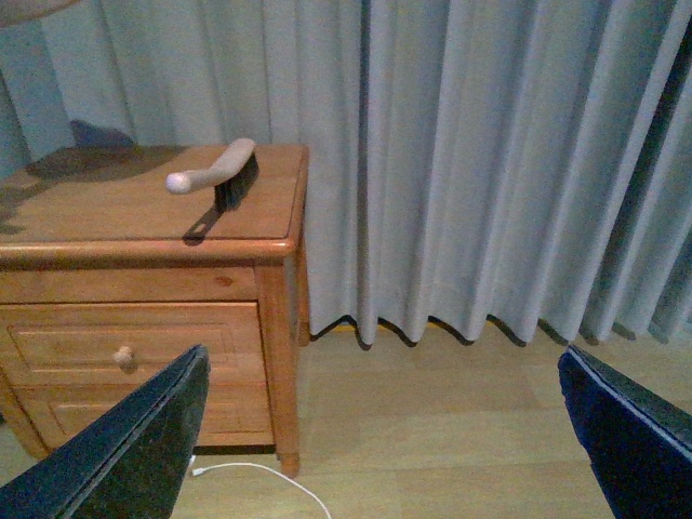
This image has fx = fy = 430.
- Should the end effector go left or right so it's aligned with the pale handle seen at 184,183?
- Left
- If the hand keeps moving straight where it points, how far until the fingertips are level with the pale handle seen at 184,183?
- About 35.8 centimetres
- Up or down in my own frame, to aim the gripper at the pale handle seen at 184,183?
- Down
